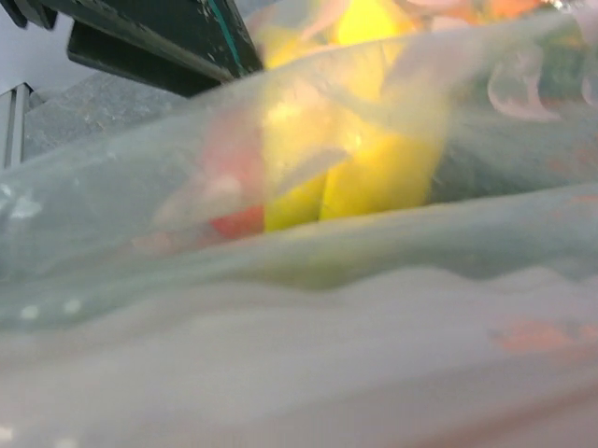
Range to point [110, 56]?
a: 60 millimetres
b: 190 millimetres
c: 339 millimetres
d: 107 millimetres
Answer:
b: 190 millimetres
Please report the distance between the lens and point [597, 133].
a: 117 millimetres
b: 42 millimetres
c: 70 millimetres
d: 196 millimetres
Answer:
d: 196 millimetres
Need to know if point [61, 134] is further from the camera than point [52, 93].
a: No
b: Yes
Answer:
a: No
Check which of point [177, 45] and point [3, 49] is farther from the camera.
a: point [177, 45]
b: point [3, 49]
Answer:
b: point [3, 49]
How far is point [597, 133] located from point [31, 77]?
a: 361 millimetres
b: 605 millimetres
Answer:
b: 605 millimetres
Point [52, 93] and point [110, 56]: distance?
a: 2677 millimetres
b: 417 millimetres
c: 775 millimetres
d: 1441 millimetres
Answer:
b: 417 millimetres
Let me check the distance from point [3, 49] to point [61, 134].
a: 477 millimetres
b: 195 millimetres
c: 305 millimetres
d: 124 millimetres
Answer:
b: 195 millimetres
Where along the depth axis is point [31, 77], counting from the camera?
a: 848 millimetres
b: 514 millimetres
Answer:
b: 514 millimetres
